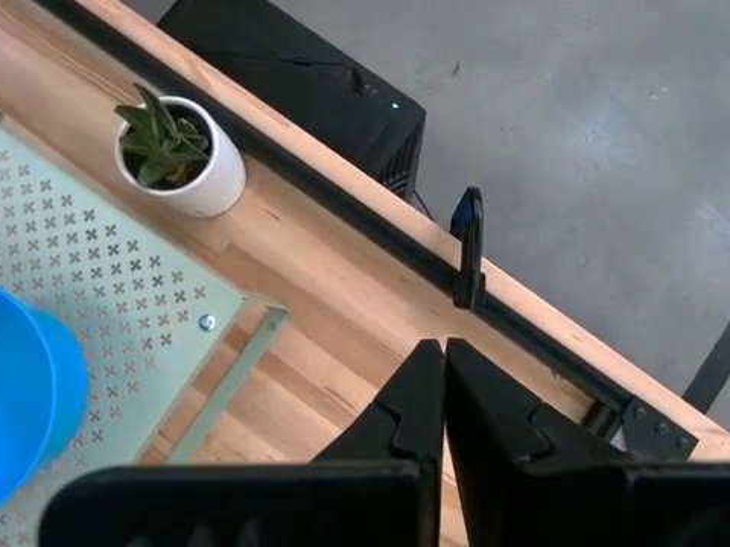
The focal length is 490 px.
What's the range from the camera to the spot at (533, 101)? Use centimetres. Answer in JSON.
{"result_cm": 128.4}

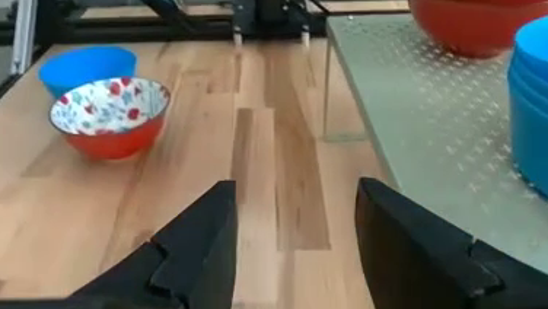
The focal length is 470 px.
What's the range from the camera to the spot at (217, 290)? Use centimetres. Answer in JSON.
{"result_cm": 7.9}

